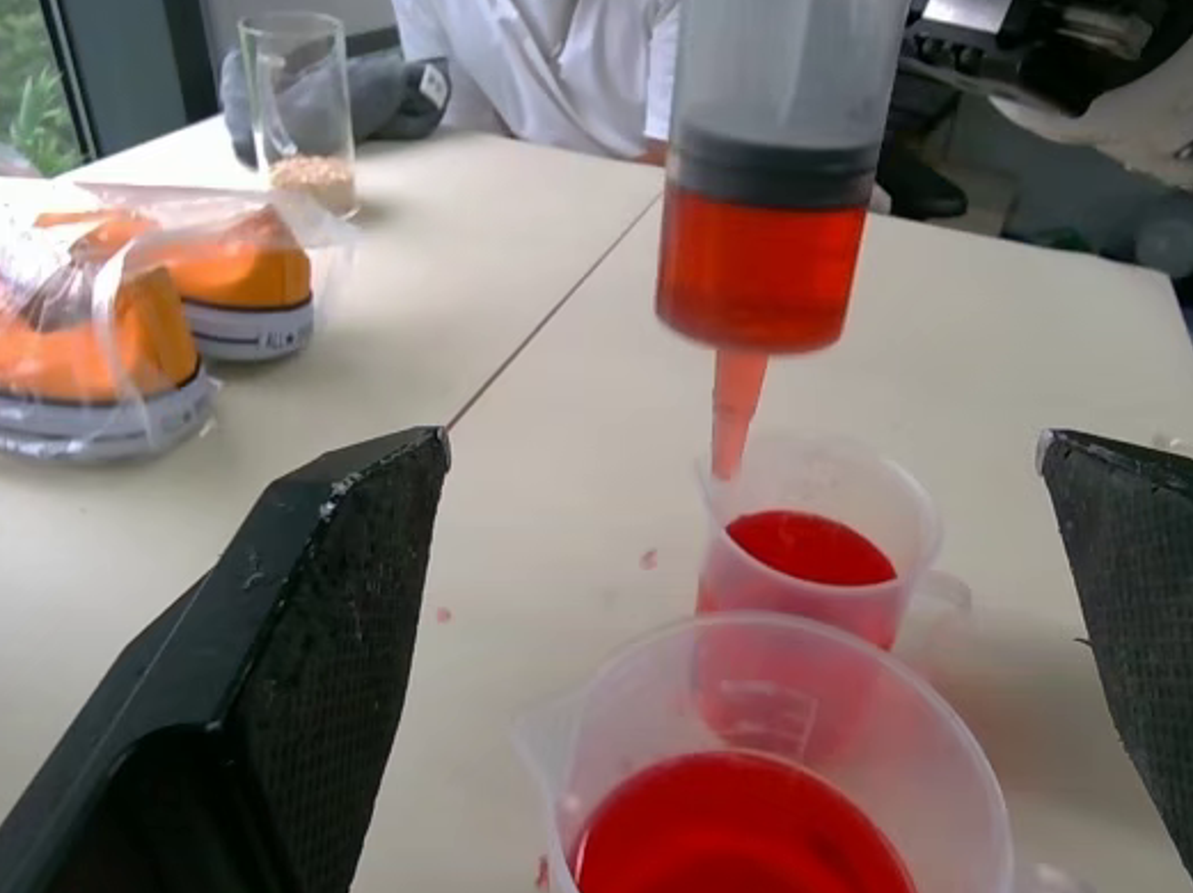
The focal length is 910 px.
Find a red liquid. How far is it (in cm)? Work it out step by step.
Pixel: (715, 843)
Endpoints: (578, 844), (889, 844)
Size in pixels = 889 - 578 = 311 px
True size: about 7.6 cm
Depth = focal length * true size / size in pixels = 910 * 7.6 / 311 = 22.2 cm
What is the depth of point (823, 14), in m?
0.149
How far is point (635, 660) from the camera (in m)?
0.219
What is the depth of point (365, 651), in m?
0.074
